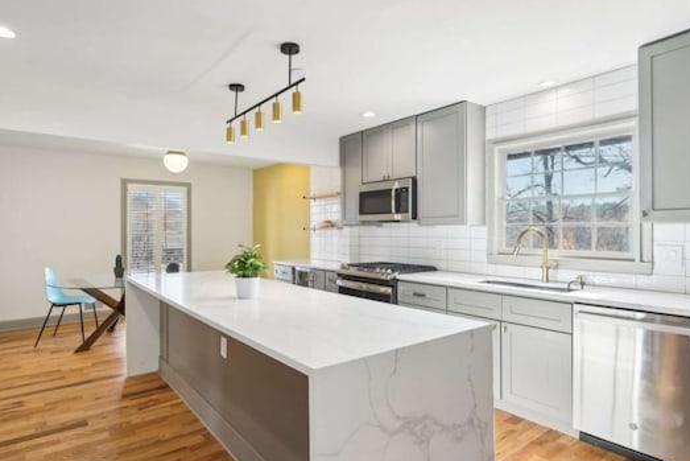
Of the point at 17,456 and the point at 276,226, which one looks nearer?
the point at 17,456

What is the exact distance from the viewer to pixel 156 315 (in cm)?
358

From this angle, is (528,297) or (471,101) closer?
(528,297)

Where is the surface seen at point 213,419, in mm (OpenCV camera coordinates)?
(-820, 1167, 2528)

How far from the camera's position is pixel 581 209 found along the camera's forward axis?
3.21m

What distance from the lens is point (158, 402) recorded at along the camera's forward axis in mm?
2926

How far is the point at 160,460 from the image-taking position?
2.20 metres

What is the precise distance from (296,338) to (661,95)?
2461 millimetres

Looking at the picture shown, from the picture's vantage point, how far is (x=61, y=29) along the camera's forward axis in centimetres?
213

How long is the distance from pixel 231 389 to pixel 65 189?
415cm

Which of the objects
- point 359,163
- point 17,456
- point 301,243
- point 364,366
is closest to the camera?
point 364,366

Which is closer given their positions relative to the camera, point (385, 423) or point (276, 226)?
point (385, 423)

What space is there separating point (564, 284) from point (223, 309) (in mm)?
2457

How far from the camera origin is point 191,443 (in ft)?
7.84

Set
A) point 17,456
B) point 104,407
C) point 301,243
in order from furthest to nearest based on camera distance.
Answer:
point 301,243 → point 104,407 → point 17,456

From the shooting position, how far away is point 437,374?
1612 mm

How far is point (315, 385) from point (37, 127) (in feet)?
10.2

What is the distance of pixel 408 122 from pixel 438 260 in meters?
1.36

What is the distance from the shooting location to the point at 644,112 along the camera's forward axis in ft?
8.35

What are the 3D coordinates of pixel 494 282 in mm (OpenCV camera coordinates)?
(1154, 401, 3338)

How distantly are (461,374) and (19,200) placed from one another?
17.6ft

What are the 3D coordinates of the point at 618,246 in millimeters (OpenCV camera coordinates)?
(1876, 108, 3010)

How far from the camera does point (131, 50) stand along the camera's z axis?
242 centimetres
